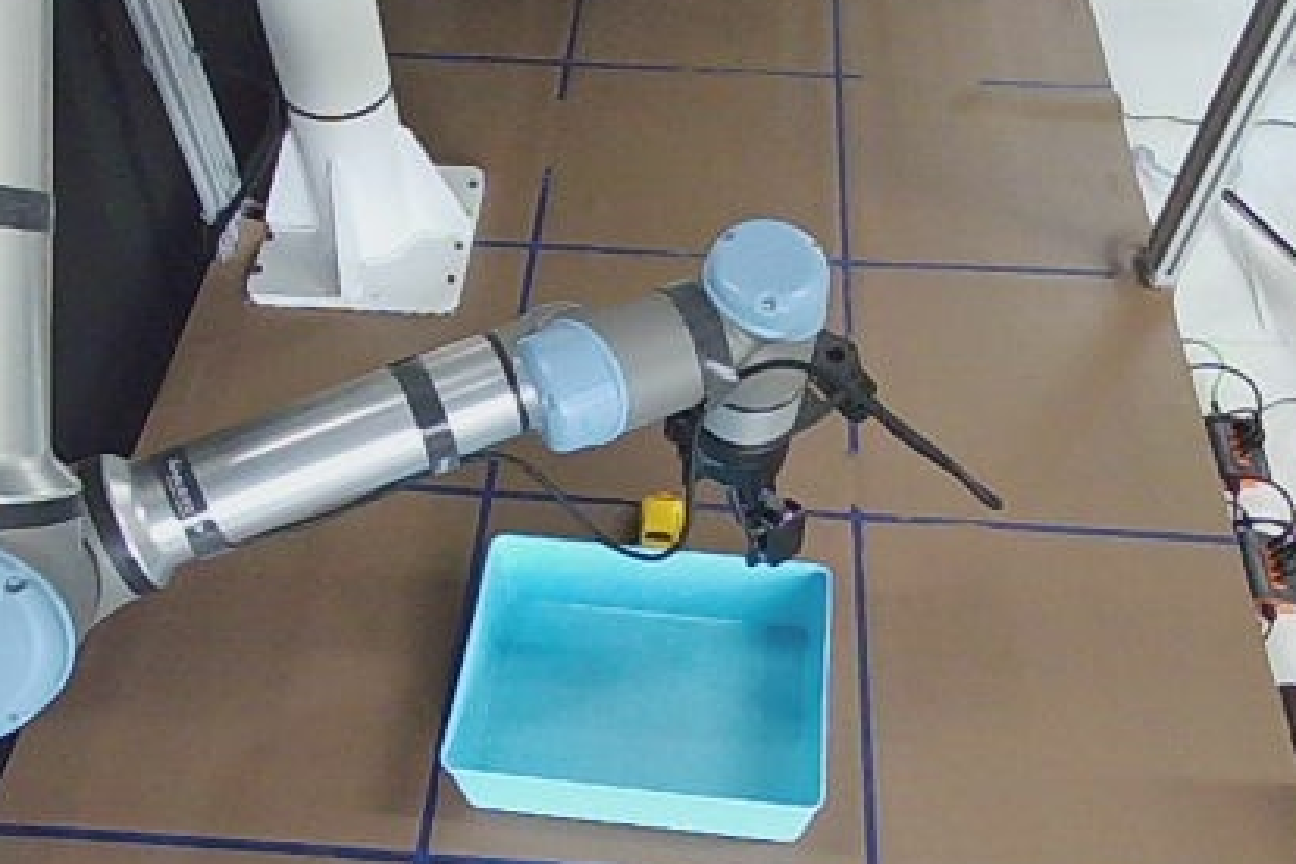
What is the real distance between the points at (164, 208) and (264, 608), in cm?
66.4
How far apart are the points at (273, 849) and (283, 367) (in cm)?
58.7
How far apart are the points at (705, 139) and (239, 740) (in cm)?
103.0
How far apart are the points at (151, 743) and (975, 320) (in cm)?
103.1
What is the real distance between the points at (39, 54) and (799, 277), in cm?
41.5
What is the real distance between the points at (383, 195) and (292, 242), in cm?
15.9
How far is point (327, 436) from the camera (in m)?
0.760
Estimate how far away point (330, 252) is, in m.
1.442
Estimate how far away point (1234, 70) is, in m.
1.234
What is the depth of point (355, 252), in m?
1.393
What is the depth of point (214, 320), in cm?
140.2
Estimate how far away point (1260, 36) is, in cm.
118.1
